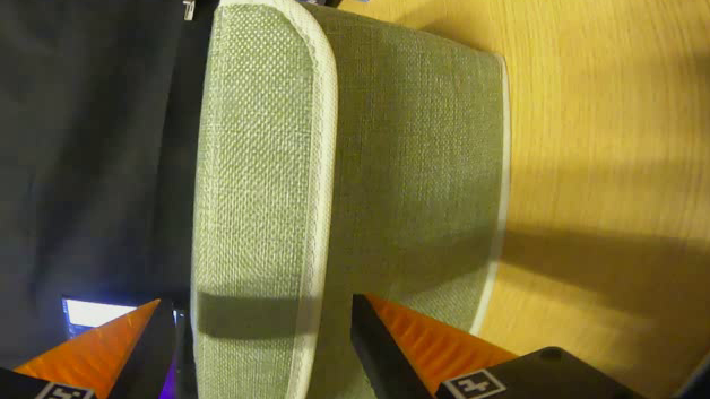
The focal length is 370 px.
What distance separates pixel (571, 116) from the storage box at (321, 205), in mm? 150 millimeters.
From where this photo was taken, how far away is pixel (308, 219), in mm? 143 millimeters.
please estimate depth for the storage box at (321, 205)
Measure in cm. 14.1 centimeters.
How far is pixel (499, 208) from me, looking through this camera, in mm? 225 millimeters.
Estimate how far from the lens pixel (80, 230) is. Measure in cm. 87.4 centimeters.
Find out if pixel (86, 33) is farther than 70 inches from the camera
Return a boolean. False
